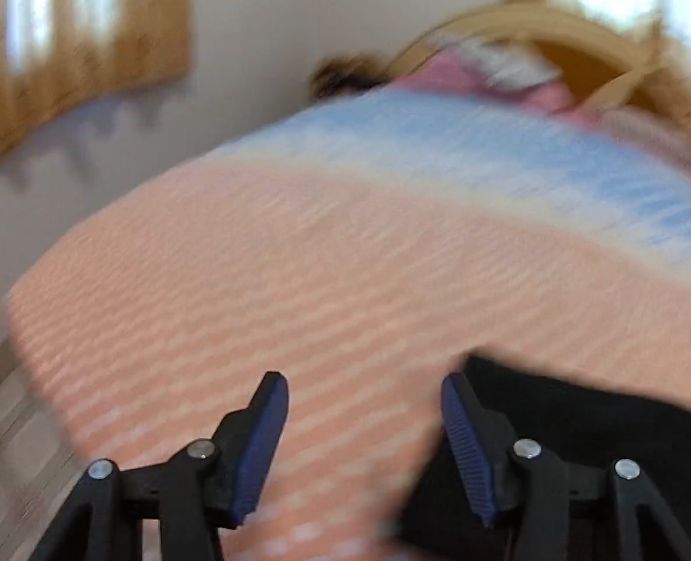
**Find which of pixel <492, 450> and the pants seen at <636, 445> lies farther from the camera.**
The pants seen at <636, 445> sits farther back.

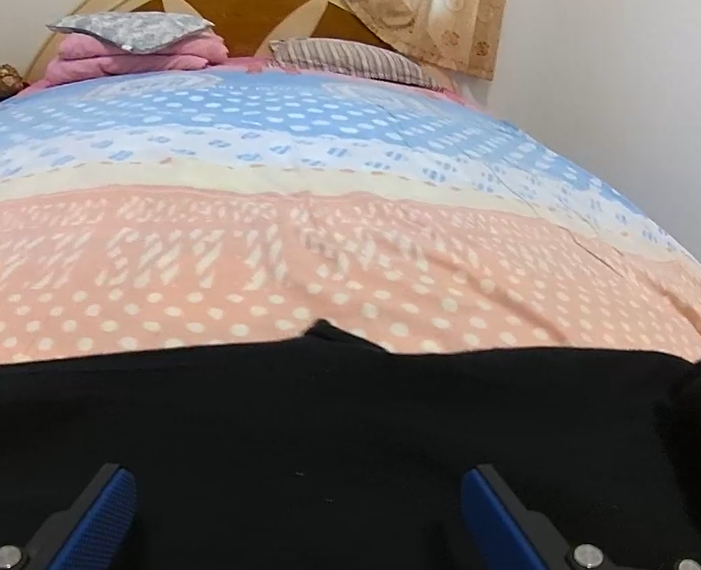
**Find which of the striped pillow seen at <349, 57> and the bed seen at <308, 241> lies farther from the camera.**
The striped pillow sits farther back.

